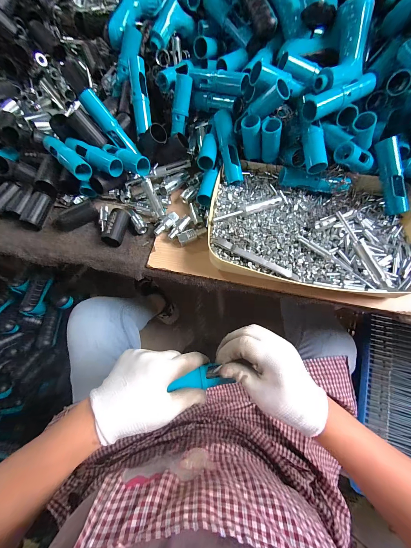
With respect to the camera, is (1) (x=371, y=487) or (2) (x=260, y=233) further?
(2) (x=260, y=233)

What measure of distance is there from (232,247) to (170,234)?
0.389 feet

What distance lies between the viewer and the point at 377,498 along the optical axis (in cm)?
22.7

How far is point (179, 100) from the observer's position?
424mm

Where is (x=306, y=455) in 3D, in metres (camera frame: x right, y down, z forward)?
(0.170, 0.306, 0.367)

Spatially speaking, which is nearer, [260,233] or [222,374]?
[222,374]

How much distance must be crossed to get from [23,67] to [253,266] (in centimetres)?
62.4

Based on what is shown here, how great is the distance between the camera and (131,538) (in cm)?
16.4

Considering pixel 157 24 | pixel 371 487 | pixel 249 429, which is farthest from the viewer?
pixel 157 24

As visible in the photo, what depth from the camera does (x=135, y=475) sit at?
0.221 meters

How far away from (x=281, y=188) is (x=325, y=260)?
0.153 metres

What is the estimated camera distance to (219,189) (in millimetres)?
403

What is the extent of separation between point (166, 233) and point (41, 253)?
232 millimetres

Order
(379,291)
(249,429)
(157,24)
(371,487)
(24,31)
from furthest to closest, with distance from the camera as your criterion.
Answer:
(24,31), (157,24), (249,429), (379,291), (371,487)

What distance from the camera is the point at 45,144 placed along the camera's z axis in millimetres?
411

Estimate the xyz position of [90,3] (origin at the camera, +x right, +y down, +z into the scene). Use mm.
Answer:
(-237, -557, 491)

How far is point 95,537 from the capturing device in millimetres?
166

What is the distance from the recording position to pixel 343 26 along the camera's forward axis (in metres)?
0.361

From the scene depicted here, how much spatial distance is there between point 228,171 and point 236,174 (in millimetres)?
16

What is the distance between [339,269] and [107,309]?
0.470m

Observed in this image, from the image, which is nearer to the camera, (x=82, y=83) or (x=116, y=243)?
(x=116, y=243)

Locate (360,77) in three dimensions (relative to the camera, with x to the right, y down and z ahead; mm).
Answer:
(234, -297, 352)

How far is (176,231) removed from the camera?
0.399 metres
